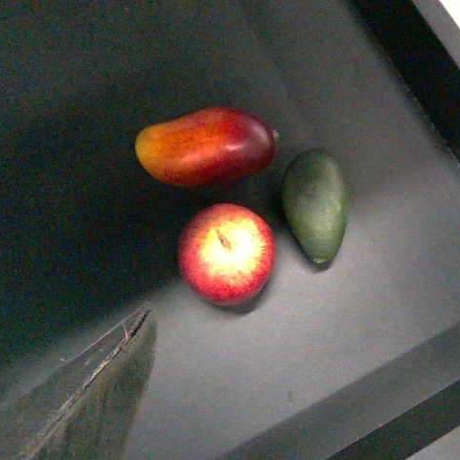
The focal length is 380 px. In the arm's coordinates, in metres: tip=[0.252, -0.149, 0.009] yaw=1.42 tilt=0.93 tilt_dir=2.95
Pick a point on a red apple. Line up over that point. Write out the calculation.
Red apple: pixel (225, 253)
Where the gripper would land: (273, 373)
Error right in the image ≈ -0.039 m
Error up in the image ≈ 0.076 m
Image right, in the arm's axes = (cos(yaw), sin(yaw)) = (cos(1.42), sin(1.42)) = (0.150, 0.989)
Image up, in the arm's axes = (-sin(yaw), cos(yaw)) = (-0.989, 0.150)
Move = error right × image right + error up × image up = -0.039 × (0.150, 0.989) + 0.076 × (-0.989, 0.150) = (-0.081, -0.027) m
Target = tip + move = (0.252, -0.149) + (-0.081, -0.027) = (0.171, -0.176) m
Length of the move = √((-0.081)² + (-0.027)²) = 0.085 m
Lined up to begin with (within 0.02 m)? 0.085 ≥ 0.02, so no
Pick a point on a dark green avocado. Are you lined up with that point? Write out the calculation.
Dark green avocado: pixel (316, 202)
Where the gripper would land: (273, 373)
Error right in the image ≈ 0.032 m
Error up in the image ≈ 0.134 m
Image right, in the arm's axes = (cos(yaw), sin(yaw)) = (cos(1.42), sin(1.42)) = (0.150, 0.989)
Image up, in the arm's axes = (-sin(yaw), cos(yaw)) = (-0.989, 0.150)
Move = error right × image right + error up × image up = 0.032 × (0.150, 0.989) + 0.134 × (-0.989, 0.150) = (-0.128, 0.052) m
Target = tip + move = (0.252, -0.149) + (-0.128, 0.052) = (0.124, -0.097) m
Length of the move = √((-0.128)² + 0.052²) = 0.138 m
Lined up (within 0.02 m)? 0.138 ≥ 0.02, so no
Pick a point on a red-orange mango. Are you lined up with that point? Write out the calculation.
Red-orange mango: pixel (205, 144)
Where the gripper would land: (273, 373)
Error right in the image ≈ -0.063 m
Error up in the image ≈ 0.177 m
Image right, in the arm's axes = (cos(yaw), sin(yaw)) = (cos(1.42), sin(1.42)) = (0.150, 0.989)
Image up, in the arm's axes = (-sin(yaw), cos(yaw)) = (-0.989, 0.150)
Move = error right × image right + error up × image up = -0.063 × (0.150, 0.989) + 0.177 × (-0.989, 0.150) = (-0.185, -0.036) m
Target = tip + move = (0.252, -0.149) + (-0.185, -0.036) = (0.067, -0.185) m
Length of the move = √((-0.185)² + (-0.036)²) = 0.188 m
Lined up (within 0.02 m)? 0.188 ≥ 0.02, so no
